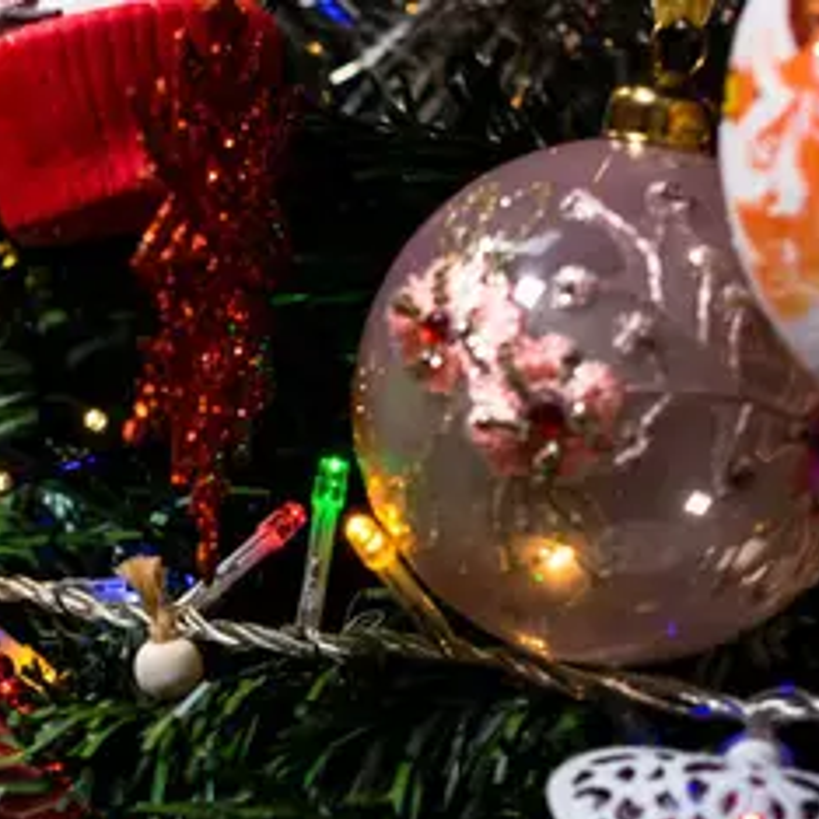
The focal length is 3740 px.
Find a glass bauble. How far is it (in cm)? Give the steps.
Location: (593, 414)
Opposite edges: (467, 190), (726, 638)
Span in the image = √((726 − 467)² + (638 − 190)²) = 517 px
True span ≈ 8.0 cm
Distance = focal length × true span / span in the image = 3740 × 8.0 / 517 = 57.9 cm
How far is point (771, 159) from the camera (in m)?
0.56
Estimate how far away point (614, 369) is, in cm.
57.4
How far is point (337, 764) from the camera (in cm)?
60.7
